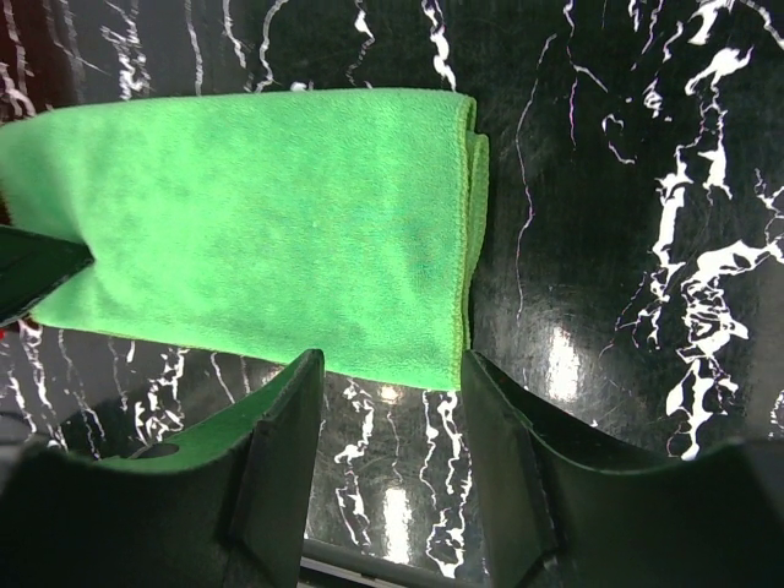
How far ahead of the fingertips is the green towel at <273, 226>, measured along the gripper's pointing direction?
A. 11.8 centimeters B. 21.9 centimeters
A
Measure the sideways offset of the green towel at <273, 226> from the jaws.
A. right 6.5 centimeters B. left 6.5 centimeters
B
